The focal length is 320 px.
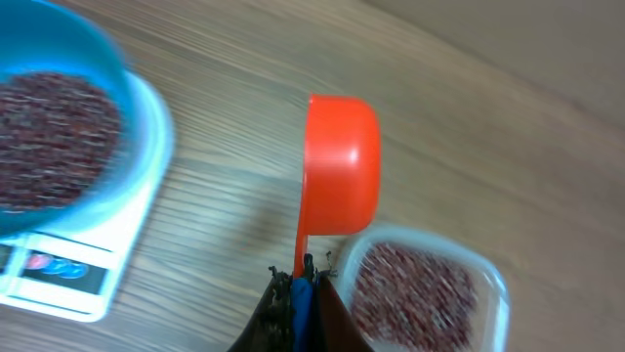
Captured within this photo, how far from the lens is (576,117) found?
0.443 meters

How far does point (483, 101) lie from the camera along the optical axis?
0.414 m

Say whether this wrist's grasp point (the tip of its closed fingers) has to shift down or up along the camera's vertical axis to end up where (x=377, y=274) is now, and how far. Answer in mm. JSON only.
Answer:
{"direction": "down", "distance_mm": 61}

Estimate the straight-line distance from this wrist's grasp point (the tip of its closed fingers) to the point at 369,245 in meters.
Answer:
0.182

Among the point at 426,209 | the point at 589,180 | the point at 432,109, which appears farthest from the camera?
the point at 589,180

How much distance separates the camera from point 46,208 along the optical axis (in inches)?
9.69

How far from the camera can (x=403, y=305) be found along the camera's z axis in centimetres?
30.8

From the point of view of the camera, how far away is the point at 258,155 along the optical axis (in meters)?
0.337

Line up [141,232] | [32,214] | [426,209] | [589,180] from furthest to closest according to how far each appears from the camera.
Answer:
[589,180], [426,209], [141,232], [32,214]

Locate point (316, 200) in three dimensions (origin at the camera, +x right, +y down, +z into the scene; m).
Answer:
(0.003, 0.010, 0.117)

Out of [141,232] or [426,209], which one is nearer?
[141,232]

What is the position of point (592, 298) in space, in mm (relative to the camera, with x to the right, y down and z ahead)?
(352, 155, 392)

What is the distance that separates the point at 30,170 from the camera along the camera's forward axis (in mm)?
243

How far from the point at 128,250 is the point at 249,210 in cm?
11.3

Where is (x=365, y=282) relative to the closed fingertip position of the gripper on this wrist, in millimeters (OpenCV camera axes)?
(53, 66, 204)

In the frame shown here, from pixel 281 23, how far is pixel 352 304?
31.6 cm

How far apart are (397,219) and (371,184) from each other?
0.834ft

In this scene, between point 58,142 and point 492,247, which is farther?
point 492,247

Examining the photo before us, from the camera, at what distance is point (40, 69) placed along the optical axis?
266 millimetres

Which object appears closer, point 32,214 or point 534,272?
point 32,214

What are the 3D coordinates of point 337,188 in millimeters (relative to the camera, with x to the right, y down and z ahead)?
(10, 5, 116)

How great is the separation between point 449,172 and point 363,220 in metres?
0.299

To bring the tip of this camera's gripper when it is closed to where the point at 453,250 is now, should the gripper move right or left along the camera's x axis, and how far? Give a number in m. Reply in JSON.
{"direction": "right", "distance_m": 0.130}

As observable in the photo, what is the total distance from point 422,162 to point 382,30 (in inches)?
6.90

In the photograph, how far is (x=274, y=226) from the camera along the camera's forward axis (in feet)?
1.075

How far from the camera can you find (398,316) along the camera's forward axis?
306mm
